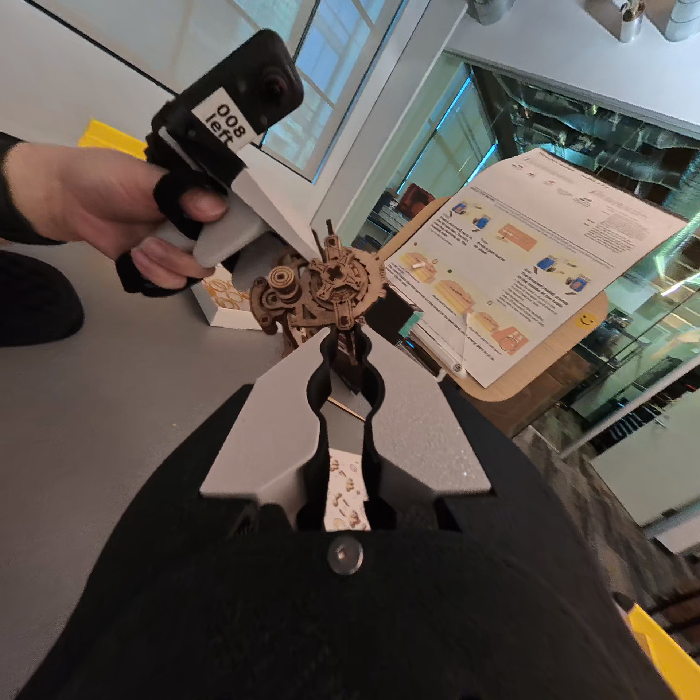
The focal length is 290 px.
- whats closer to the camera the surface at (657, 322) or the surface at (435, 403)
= surface at (435, 403)
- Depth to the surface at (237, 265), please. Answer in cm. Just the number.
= 20.3
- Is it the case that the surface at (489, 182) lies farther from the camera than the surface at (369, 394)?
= Yep
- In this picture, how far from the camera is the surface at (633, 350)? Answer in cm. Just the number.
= 389.0
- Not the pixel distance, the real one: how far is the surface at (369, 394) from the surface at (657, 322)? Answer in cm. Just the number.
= 522.6
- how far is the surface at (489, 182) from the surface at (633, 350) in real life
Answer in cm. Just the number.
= 487.8
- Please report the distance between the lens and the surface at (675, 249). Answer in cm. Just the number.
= 398.7
